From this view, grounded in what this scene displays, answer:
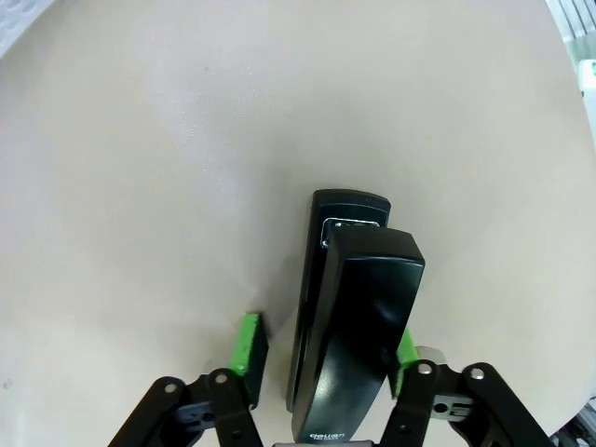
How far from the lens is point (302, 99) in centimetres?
13.1

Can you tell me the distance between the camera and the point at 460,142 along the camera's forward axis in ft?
0.46

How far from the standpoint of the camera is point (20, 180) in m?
0.13

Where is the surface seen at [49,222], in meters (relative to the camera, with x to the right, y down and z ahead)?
(-0.124, -0.003, 0.135)

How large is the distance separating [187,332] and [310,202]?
3.47 inches

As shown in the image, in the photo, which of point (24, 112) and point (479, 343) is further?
point (479, 343)

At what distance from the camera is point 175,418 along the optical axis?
0.293 feet

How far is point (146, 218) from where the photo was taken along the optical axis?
0.14 meters

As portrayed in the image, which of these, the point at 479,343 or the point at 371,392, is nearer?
the point at 371,392

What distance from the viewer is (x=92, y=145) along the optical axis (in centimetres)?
12.8

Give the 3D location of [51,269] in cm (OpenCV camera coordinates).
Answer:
(-12.9, 2.1, 14.2)

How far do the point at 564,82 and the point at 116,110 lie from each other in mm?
229

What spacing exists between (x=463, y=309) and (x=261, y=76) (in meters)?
0.15

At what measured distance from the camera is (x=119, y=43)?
0.12 meters

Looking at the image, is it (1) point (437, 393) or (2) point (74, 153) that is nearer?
(1) point (437, 393)

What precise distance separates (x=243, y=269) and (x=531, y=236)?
15.5 centimetres

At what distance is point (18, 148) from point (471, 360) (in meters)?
0.28

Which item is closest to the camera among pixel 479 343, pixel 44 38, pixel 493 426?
pixel 493 426

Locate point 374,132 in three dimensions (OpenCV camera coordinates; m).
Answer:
(0.032, -0.041, 0.137)

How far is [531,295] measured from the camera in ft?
0.55

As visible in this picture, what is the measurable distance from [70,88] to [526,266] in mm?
253

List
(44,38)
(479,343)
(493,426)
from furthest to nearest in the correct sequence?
(479,343) > (44,38) > (493,426)

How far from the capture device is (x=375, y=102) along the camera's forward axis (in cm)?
13.3
